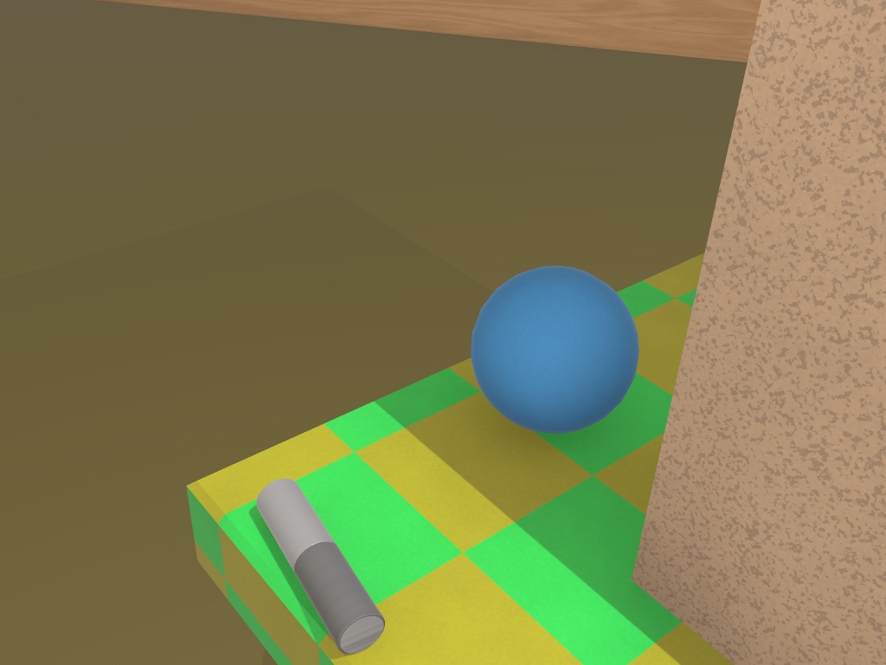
From the lens, the point at (21, 161) is about eight feet away.
The camera is separated from the point at (215, 116) by nine feet.
The distance separating the point at (803, 645) and the point at (21, 161) is roughly nine feet.
Checking the point at (741, 29) against the ball located at (555, 349), the one with less depth is the ball located at (555, 349).
Between the point at (1, 96) and the battery located at (320, 567), the one closer to the camera is the battery located at (320, 567).
